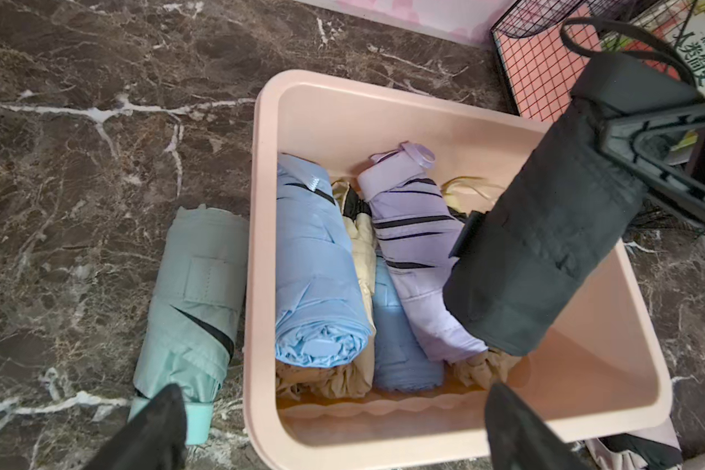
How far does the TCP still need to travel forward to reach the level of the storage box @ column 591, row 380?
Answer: 132 mm.
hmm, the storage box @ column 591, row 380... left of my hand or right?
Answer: Right.
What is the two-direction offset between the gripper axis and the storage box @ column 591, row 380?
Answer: 200 mm right, 164 mm down.
